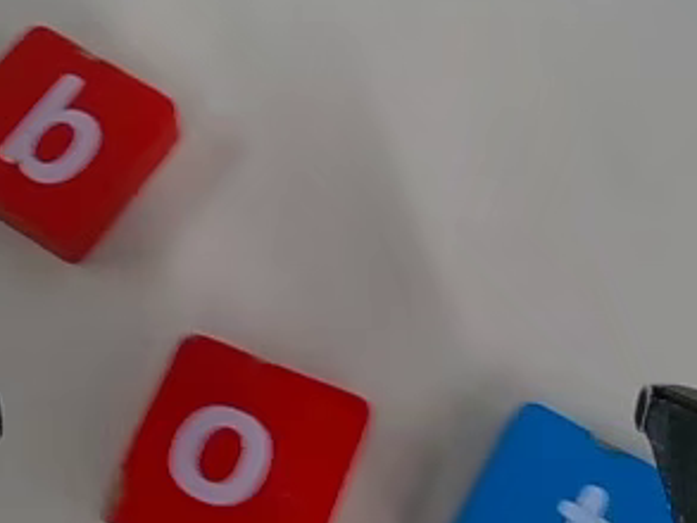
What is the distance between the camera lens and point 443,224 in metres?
0.173

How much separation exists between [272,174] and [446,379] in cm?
5.0

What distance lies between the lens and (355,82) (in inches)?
7.30

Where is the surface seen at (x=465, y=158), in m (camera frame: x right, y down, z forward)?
(0.021, -0.019, 0.179)

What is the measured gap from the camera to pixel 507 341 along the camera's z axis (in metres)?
0.163

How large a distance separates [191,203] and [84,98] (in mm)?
26

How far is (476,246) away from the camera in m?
0.171

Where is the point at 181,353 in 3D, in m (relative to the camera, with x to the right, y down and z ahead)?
(-0.026, 0.014, 0.143)

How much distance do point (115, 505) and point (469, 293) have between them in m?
0.071

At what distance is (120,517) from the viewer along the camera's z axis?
131 millimetres

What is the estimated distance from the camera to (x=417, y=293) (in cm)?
16.6

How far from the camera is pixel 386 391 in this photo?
0.514 ft

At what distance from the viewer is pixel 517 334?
0.535 ft

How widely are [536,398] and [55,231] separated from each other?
3.31 inches

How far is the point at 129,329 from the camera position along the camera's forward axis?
160 millimetres

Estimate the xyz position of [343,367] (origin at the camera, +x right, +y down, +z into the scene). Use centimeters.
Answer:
(-0.1, 1.8, 15.7)

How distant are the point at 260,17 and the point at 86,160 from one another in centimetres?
5.3
